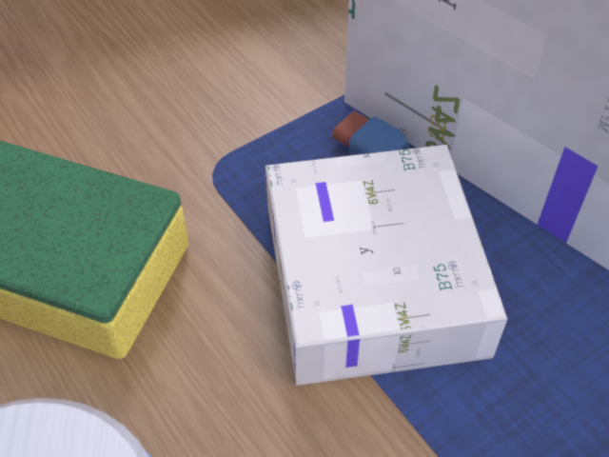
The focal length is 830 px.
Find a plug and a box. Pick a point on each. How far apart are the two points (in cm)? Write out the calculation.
Plug: pixel (368, 135), depth ≈ 34.0 cm
Box: pixel (380, 265), depth ≈ 28.2 cm
Gap in the image plane ≈ 5.0 cm
Depth gap = 34.0 - 28.2 = 5.8 cm
Total distance = √(gap in the image plane² + depth gap²) = √(5.0² + 5.8²) = 7.7 cm
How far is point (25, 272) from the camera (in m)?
0.277
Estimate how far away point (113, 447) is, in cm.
16.6
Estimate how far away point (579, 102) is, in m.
0.274
